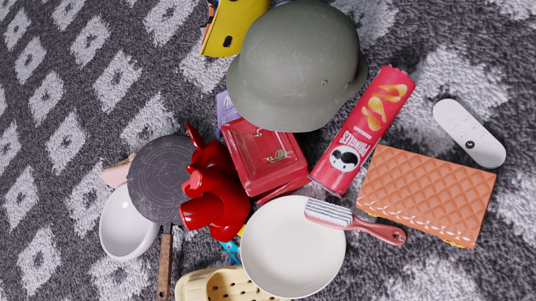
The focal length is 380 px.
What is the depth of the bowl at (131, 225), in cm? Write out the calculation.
Endpoints: (108, 199), (148, 249)
True span ~ 14.8 cm
Apparent span = sqrt((148 - 108)**2 + (249 - 199)**2) = 64 px
Distance = focal length * true span / apparent span = 380 * 14.8 / 64 = 87.9 cm
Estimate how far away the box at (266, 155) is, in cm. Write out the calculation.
Endpoints: (241, 117), (274, 198)
True span ~ 17.0 cm
Apparent span = sqrt((274 - 241)**2 + (198 - 117)**2) = 87 px
Distance = focal length * true span / apparent span = 380 * 17.0 / 87 = 74.3 cm
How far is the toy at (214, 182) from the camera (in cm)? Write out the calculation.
Endpoints: (187, 123), (226, 241)
True span ~ 23.7 cm
Apparent span = sqrt((226 - 187)**2 + (241 - 123)**2) = 124 px
Distance = focal length * true span / apparent span = 380 * 23.7 / 124 = 72.6 cm
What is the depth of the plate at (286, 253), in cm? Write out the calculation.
Endpoints: (239, 246), (346, 246)
True span ~ 18.5 cm
Apparent span = 346 - 239 = 107 px
Distance = focal length * true span / apparent span = 380 * 18.5 / 107 = 65.7 cm
